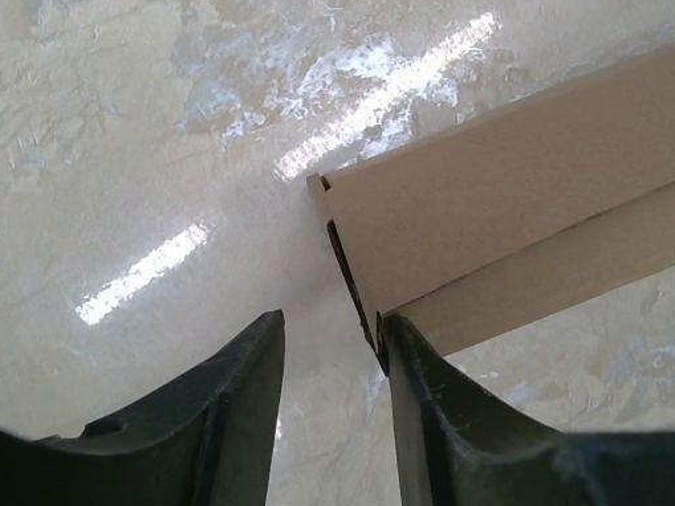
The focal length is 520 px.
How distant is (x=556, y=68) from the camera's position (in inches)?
9.26

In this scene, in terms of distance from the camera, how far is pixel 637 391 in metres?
0.25

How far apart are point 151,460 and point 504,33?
23.8 centimetres

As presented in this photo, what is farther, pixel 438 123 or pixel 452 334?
pixel 438 123

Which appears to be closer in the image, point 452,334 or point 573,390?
point 452,334

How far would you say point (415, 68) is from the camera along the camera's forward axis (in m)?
0.23

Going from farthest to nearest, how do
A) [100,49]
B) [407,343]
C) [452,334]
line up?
[100,49] → [452,334] → [407,343]

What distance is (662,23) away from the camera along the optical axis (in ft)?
0.77

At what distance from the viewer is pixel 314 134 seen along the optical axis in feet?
0.77

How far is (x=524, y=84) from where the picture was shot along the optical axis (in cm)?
23.5

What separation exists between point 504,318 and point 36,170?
0.21 metres

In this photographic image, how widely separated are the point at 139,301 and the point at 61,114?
0.09m

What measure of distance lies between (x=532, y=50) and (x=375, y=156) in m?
0.09

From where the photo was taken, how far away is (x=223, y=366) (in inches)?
4.10

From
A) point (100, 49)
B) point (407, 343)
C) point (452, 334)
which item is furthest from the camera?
point (100, 49)

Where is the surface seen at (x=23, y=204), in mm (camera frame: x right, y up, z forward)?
(-140, 22, 236)

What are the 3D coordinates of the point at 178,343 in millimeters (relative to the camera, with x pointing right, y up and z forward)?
(-73, -41, 241)

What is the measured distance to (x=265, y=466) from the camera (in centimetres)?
12.2

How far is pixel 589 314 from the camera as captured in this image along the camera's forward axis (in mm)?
243

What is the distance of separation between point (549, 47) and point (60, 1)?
223 mm

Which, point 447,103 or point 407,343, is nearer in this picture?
point 407,343

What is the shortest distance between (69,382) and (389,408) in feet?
0.48

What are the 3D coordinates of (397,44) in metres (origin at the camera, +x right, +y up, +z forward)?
(0.027, 0.096, 0.233)
